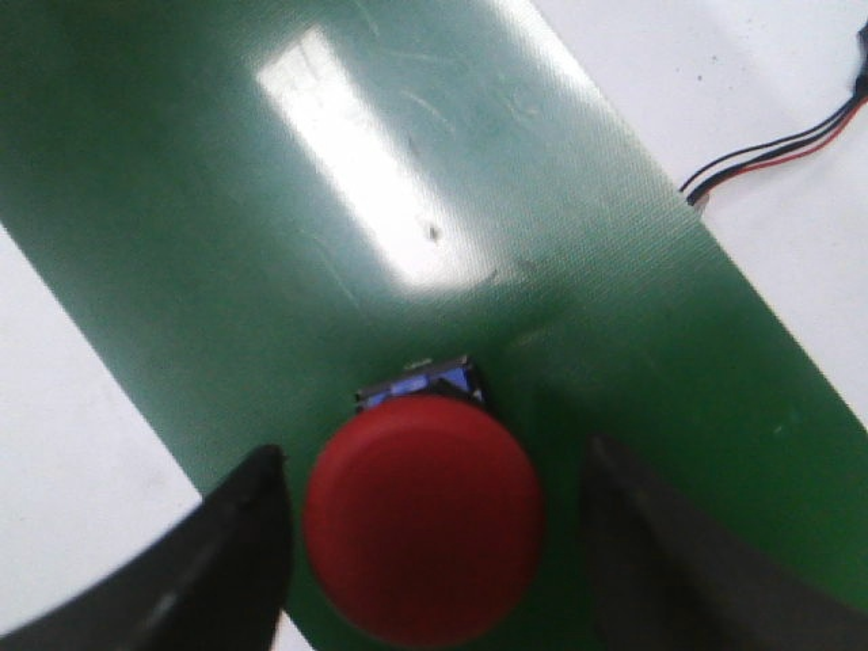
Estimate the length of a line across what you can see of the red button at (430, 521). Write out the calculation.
True size: about 3.9 cm
Edges: (304, 521), (543, 521)
Size in the image = 543 - 304 = 239 px
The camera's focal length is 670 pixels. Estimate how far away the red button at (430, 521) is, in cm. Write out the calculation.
Distance = focal length * true size / size in the image = 670 * 3.9 / 239 = 10.9 cm
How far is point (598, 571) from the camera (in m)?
0.114
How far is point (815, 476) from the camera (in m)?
0.174
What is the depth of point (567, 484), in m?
0.176
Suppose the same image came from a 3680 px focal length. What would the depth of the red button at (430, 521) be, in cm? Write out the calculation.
Distance = focal length * true size / size in the image = 3680 * 3.9 / 239 = 60.1 cm
